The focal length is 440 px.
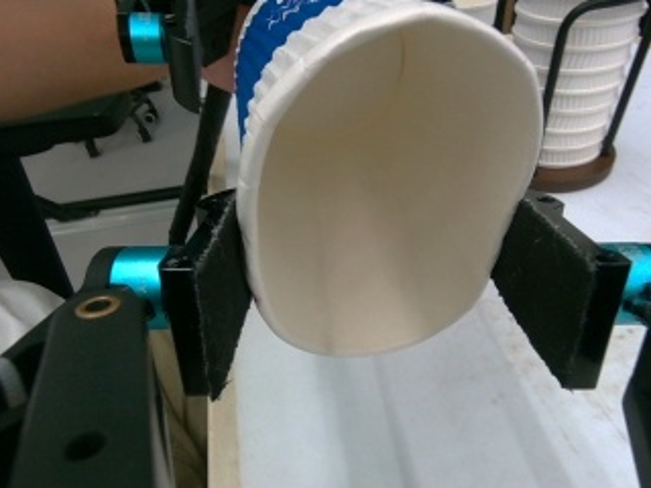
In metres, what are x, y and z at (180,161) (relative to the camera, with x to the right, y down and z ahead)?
(-0.562, -0.319, 1.726)

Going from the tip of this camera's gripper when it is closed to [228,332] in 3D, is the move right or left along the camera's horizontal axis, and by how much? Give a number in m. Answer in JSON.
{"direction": "left", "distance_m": 0.032}

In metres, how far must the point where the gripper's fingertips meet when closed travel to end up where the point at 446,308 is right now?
0.028

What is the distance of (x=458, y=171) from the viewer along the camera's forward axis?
4.78 inches

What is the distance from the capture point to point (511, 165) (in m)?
0.103

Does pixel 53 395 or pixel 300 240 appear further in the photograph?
pixel 300 240

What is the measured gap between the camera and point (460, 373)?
219mm

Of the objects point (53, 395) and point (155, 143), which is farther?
point (155, 143)

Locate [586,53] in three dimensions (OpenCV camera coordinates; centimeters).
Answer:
(16.5, -12.0, 27.2)

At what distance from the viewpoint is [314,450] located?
7.83 inches

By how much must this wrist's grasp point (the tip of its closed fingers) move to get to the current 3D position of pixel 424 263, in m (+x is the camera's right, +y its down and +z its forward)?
(0.018, -0.002, 0.022)

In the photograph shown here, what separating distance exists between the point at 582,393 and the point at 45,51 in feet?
1.271

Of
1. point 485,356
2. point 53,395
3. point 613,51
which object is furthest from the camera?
point 613,51

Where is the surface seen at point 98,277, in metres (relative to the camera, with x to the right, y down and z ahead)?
(-0.043, 0.006, 0.084)

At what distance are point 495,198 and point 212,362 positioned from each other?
3.03 inches

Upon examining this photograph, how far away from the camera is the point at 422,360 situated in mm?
227

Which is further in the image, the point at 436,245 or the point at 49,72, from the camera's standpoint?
the point at 49,72

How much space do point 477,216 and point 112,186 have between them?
1733mm

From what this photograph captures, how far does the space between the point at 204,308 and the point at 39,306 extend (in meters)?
0.339

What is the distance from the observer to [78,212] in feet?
4.948

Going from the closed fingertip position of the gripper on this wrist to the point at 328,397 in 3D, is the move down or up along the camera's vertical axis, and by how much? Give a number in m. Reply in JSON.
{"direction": "down", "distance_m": 0.068}

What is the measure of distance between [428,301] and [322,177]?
0.057 metres

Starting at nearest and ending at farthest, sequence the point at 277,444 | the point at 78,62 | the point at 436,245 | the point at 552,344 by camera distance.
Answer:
the point at 552,344 → the point at 436,245 → the point at 277,444 → the point at 78,62

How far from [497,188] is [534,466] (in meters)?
0.138

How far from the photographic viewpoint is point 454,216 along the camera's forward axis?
0.413 ft

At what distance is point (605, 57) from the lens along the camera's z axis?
274mm

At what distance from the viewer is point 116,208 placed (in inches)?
60.64
